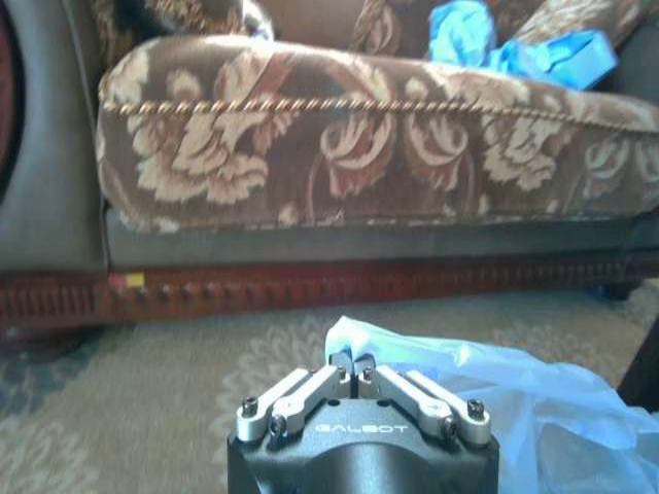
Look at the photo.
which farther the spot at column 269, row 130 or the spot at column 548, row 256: spot at column 548, row 256
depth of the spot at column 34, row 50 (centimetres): 46.6
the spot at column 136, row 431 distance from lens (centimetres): 57.5
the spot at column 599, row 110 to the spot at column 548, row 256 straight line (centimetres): 30.5
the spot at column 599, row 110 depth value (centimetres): 75.2
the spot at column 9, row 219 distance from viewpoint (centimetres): 52.7
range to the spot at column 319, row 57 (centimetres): 56.8
